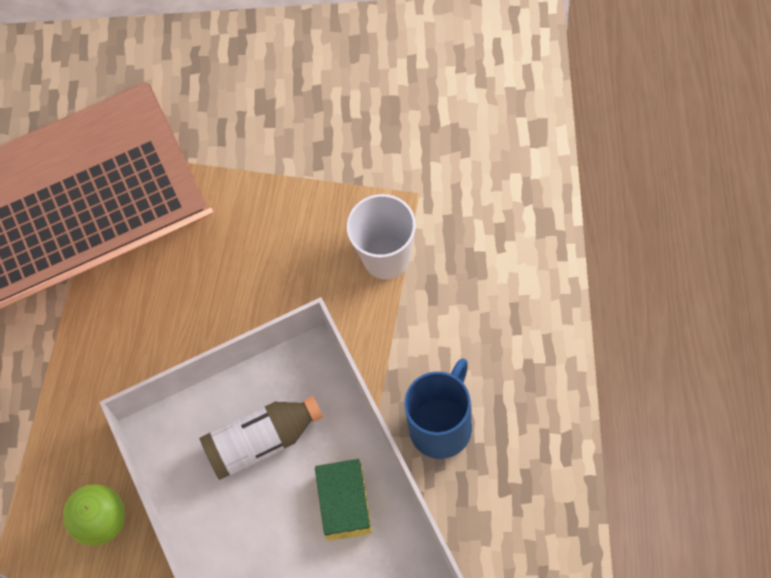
(1) What distance is the bottle at (257, 434) from the camera at in feet? No need to be exact. Don't use digits.
Solution: six feet
(2) What distance is the sponge at (343, 500) from the camera at in feet? No need to be exact. Don't use digits.
Solution: six feet
(3) What distance is the cup at (383, 234) from the camera at in feet? No need to be exact. Don't use digits.
Solution: six feet
(4) What distance is the laptop at (91, 192) from the camera at in feet? No need to be exact. Don't use digits.
Solution: seven feet
(5) What distance is the spot at pixel (206, 505) from the camera at in feet? No need to be exact. Don't use digits.
Solution: six feet
(6) What distance is the spot at pixel (180, 379) from the camera at in feet? No need to be exact. Don't use digits.
Solution: six feet
(7) Not the pixel distance, the real one: how far is the spot at pixel (180, 379) from the laptop at (91, 192) in feet? No need to be exact. Don't use digits.
Solution: one foot
